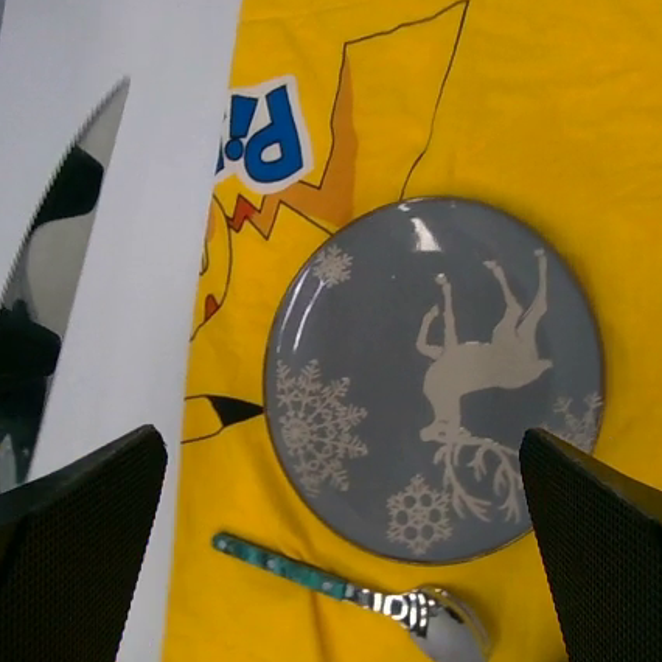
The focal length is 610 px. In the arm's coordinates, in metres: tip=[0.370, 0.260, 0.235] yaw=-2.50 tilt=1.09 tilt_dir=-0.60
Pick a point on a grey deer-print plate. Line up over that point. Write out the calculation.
Grey deer-print plate: pixel (432, 334)
Where the gripper would land: (547, 439)
Gap right in the image ≈ -0.065 m
Gap up in the image ≈ 0.062 m
Image right, in the arm's axes = (cos(yaw), sin(yaw)) = (cos(-2.50), sin(-2.50)) = (-0.801, -0.598)
Image up, in the arm's axes = (-sin(yaw), cos(yaw)) = (0.598, -0.801)
Move = gap right · image right + gap up · image up = -0.065 · (-0.801, -0.598) + 0.062 · (0.598, -0.801) = (0.089, -0.011) m
Goal = tip + move = (0.370, 0.260) + (0.089, -0.011) = (0.459, 0.249) m
Length of the move = √(0.089² + (-0.011)²) = 0.090 m
Lined up before moving (within 0.02 m)? 0.090 ≥ 0.02, so no
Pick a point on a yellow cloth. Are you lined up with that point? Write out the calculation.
Yellow cloth: pixel (661, 131)
Where the gripper would land: (547, 439)
Gap right in the image ≈ 0.064 m
Gap up in the image ≈ 0.158 m
Image right, in the arm's axes = (cos(yaw), sin(yaw)) = (cos(-2.50), sin(-2.50)) = (-0.801, -0.598)
Image up, in the arm's axes = (-sin(yaw), cos(yaw)) = (0.598, -0.801)
Move = gap right · image right + gap up · image up = 0.064 · (-0.801, -0.598) + 0.158 · (0.598, -0.801) = (0.043, -0.165) m
Goal = tip + move = (0.370, 0.260) + (0.043, -0.165) = (0.413, 0.095) m
Length of the move = √(0.043² + (-0.165)²) = 0.171 m
Lined up (within 0.02 m)? 0.171 ≥ 0.02, so no
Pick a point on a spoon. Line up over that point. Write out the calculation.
Spoon: pixel (439, 622)
Where the gripper would land: (547, 439)
Gap right in the image ≈ -0.059 m
Gap up in the image ≈ -0.101 m
Image right, in the arm's axes = (cos(yaw), sin(yaw)) = (cos(-2.50), sin(-2.50)) = (-0.801, -0.598)
Image up, in the arm's axes = (-sin(yaw), cos(yaw)) = (0.598, -0.801)
Move = gap right · image right + gap up · image up = -0.059 · (-0.801, -0.598) + (-0.101) · (0.598, -0.801) = (-0.013, 0.116) m
Goal = tip + move = (0.370, 0.260) + (-0.013, 0.116) = (0.357, 0.376) m
Length of the move = √((-0.013)² + 0.116²) = 0.117 m
Lined up before moving (within 0.02 m)? 0.117 ≥ 0.02, so no
